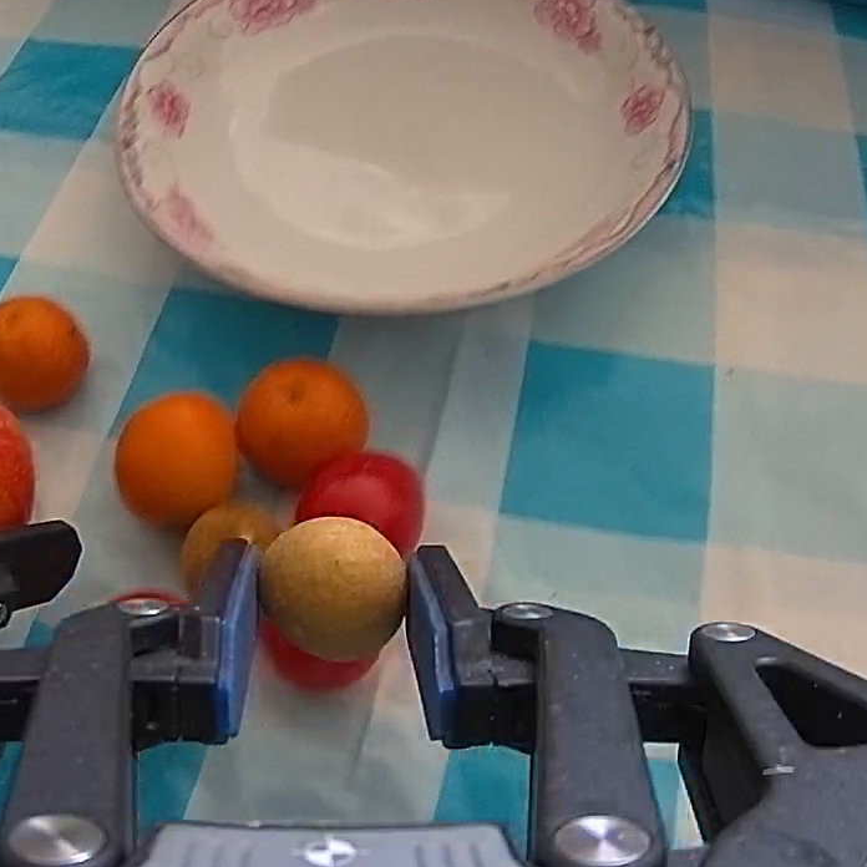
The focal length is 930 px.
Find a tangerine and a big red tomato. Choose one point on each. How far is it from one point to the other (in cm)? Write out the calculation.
Tangerine: pixel (302, 409), depth ≈ 23.6 cm
Big red tomato: pixel (370, 487), depth ≈ 22.0 cm
Offset across the image ≈ 2.4 cm
Depth offset = 23.6 − 22.0 = 1.6 cm
Distance = √(offset across the image² + depth offset²) = √(2.4² + 1.6²) = 2.9 cm
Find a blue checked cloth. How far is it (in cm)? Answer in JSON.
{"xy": [862, 404], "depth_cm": 23.9}
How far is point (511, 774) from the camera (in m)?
0.198
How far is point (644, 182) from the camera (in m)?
0.261
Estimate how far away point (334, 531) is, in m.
0.142
